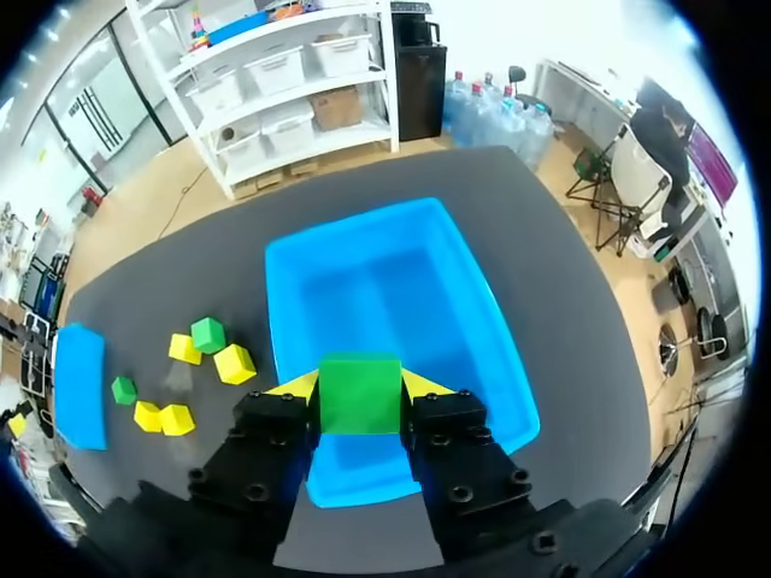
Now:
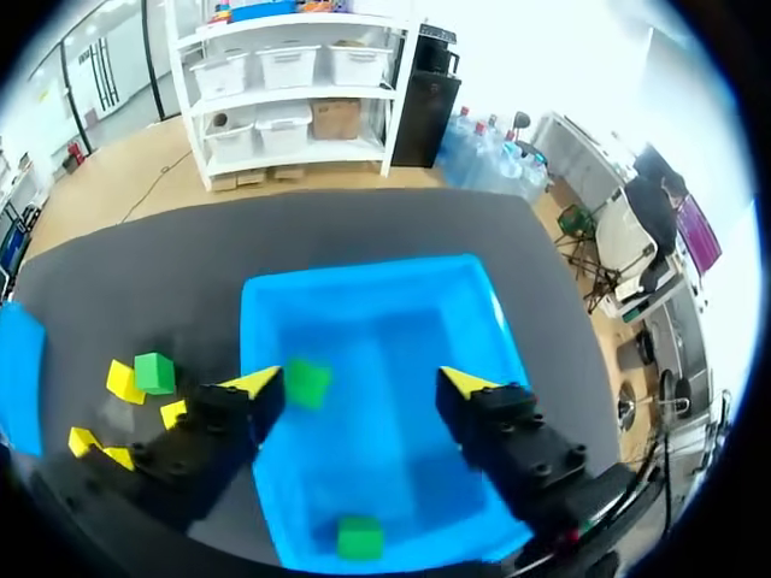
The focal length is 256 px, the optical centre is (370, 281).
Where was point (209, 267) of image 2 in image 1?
[242, 253]
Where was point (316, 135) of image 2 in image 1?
[322, 128]
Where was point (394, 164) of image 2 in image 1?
[403, 139]
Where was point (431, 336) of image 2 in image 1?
[421, 272]
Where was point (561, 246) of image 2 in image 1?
[579, 191]
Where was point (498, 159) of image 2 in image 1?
[499, 116]
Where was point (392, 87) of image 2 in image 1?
[381, 67]
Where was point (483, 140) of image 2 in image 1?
[482, 100]
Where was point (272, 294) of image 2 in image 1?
[286, 252]
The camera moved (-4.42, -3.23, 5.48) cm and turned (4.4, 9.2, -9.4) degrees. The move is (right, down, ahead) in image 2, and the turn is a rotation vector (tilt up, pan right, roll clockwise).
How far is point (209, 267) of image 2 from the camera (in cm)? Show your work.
Same point in image 1: (242, 253)
Lens distortion: too large to triangulate
Estimated depth ≈ 22.7 cm
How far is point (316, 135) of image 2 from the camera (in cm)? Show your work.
Same point in image 1: (322, 128)
Lens distortion: too large to triangulate
Estimated depth ≈ 126.6 cm
